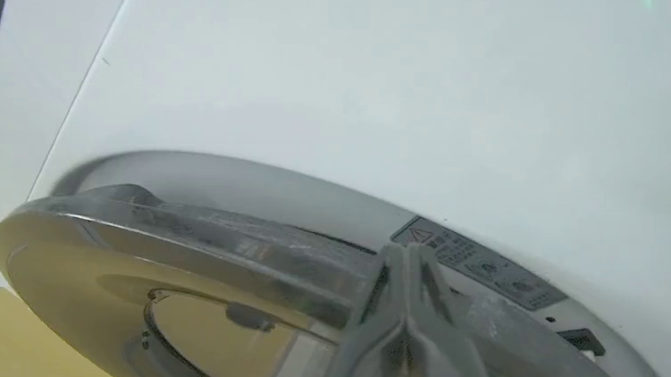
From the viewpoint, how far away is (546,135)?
0.12 metres

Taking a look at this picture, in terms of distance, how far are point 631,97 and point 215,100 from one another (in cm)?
14.3

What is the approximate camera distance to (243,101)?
0.572ft

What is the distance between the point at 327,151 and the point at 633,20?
0.10 m

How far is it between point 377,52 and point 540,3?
0.05 m

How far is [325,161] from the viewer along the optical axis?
0.17 metres

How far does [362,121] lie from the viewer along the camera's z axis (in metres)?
0.15

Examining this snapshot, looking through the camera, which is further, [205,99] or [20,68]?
[20,68]

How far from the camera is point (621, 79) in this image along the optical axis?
4.21 inches

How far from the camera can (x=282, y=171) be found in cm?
18.6

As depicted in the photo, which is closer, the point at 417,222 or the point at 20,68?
the point at 417,222

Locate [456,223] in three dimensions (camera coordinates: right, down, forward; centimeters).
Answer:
(4.6, 1.3, 16.3)

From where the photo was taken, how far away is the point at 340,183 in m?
0.18

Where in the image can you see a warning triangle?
(420,235)

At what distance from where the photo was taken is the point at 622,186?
124 mm

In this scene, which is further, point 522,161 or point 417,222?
point 417,222

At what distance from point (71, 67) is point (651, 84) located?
0.740 feet

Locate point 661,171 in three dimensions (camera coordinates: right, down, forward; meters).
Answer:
(0.093, -0.005, 0.116)
